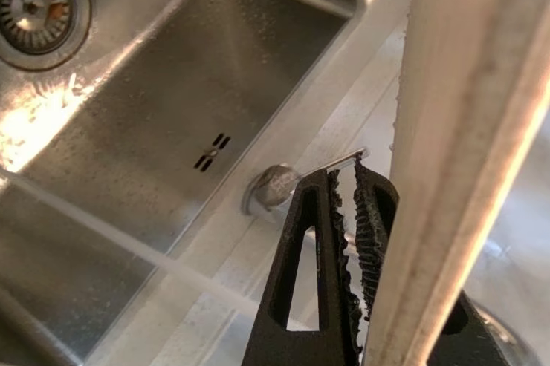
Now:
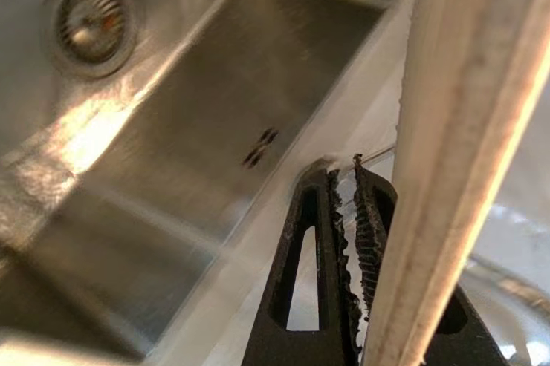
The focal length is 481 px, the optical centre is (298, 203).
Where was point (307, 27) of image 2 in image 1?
[268, 31]
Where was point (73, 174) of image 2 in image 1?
[7, 171]
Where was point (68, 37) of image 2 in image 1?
[9, 24]
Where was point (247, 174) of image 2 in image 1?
[200, 179]
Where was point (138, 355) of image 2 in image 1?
[70, 365]
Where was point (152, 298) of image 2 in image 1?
[88, 307]
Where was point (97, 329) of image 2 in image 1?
[23, 337]
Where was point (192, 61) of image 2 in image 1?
[146, 58]
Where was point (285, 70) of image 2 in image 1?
[243, 73]
